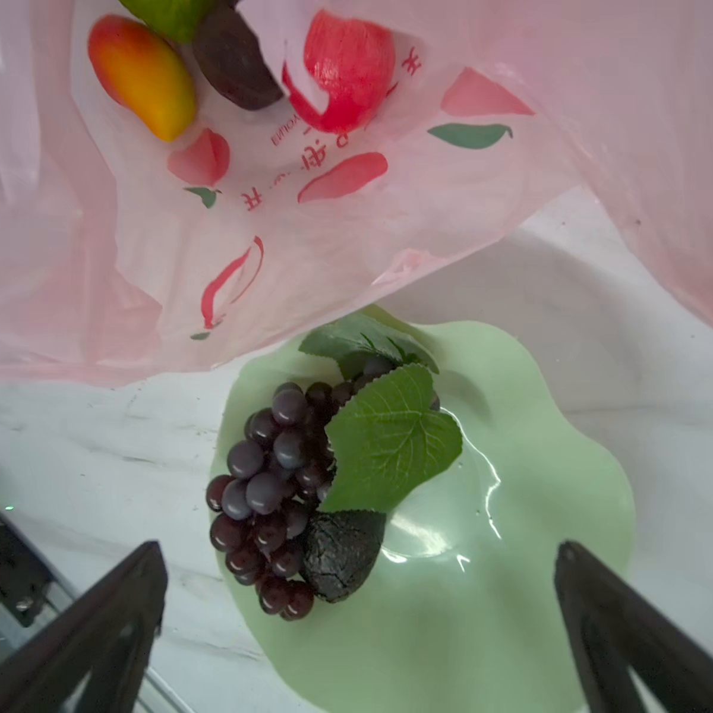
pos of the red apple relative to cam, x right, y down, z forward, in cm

-0.6, -12.3, 19.8

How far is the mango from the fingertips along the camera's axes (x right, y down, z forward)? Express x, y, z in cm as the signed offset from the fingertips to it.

-13.3, -20.4, 15.7

